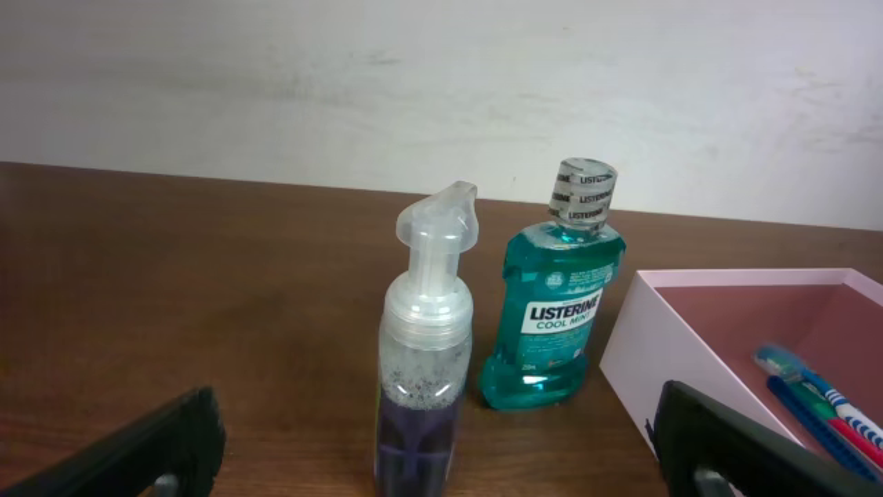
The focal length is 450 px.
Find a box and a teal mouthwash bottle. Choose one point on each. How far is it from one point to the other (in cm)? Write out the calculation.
Box: at (700, 316), depth ≈ 33.0 cm
Teal mouthwash bottle: at (566, 250), depth ≈ 24.6 cm
Gap across the image ≈ 13.2 cm
Depth gap = 33.0 - 24.6 = 8.4 cm
Distance = sqrt(gap across the image^2 + depth gap^2) = sqrt(13.2^2 + 8.4^2) = 15.6 cm
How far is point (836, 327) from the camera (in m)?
0.35
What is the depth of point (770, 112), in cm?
58.4
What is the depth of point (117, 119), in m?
0.56
